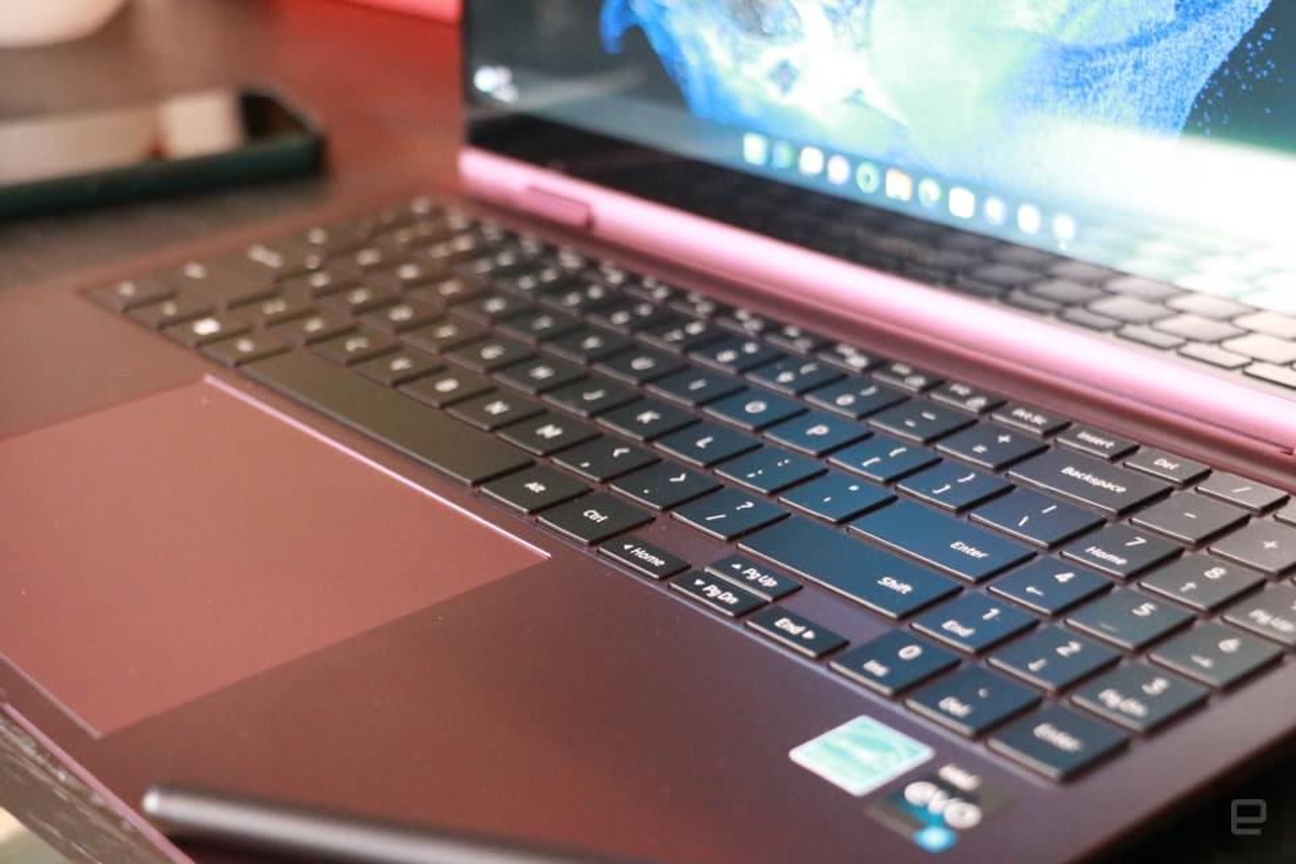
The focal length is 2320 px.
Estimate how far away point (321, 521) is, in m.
0.487
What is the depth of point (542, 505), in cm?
48.9
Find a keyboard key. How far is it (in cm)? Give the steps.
Pixel: (389, 416)
Opposite edges: (249, 365), (516, 470)
Apparent size = sqrt((516 - 249)^2 + (470 - 365)^2) = 287 px
Physical size: about 6.6 cm
Distance from the camera = focal length * physical size / apparent size = 2320 * 6.6 / 287 = 53.4 cm
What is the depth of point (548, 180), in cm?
66.1
